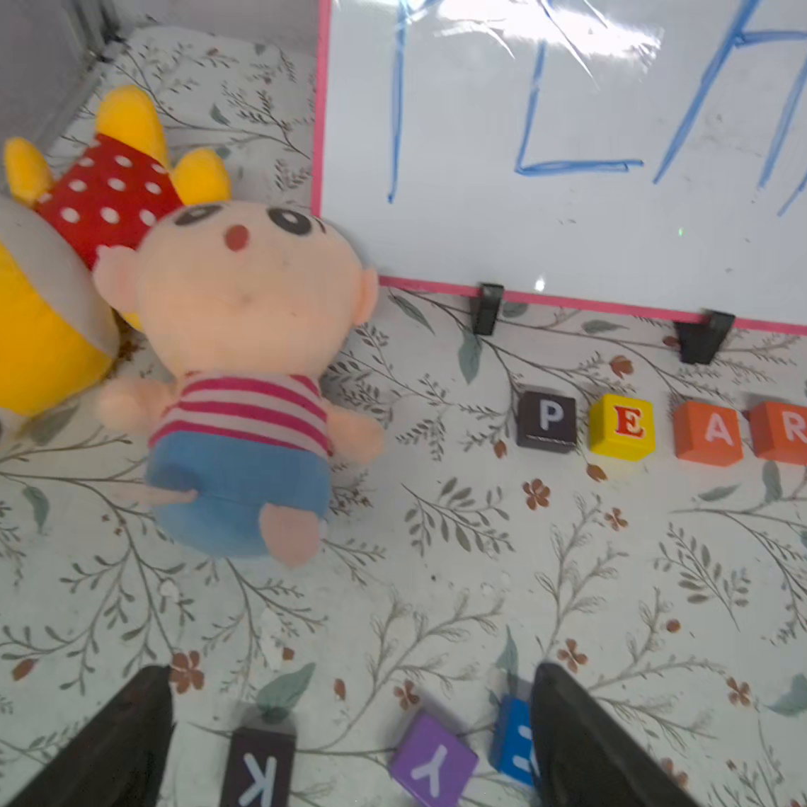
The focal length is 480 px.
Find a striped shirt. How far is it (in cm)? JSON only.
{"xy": [260, 408], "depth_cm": 20.9}
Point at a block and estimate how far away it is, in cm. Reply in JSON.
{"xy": [435, 762], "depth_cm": 20.9}
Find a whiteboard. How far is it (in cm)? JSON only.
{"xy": [666, 157], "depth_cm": 26.0}
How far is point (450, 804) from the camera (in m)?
0.203
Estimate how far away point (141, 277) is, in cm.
22.9
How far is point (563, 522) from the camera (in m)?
0.267
